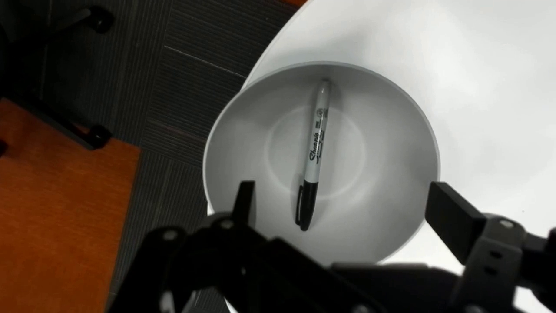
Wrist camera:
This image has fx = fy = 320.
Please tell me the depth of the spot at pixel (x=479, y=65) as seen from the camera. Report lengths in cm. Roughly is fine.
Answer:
26
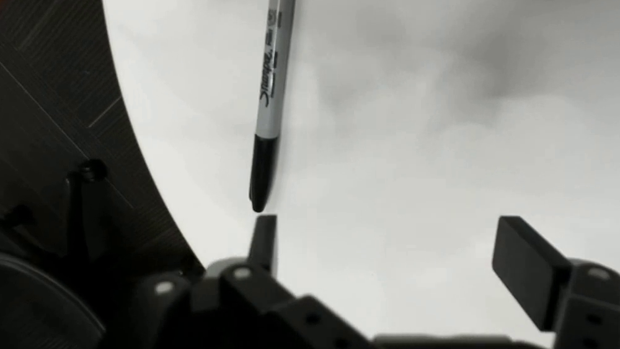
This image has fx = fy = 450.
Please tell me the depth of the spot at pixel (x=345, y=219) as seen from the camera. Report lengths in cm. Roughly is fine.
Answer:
25
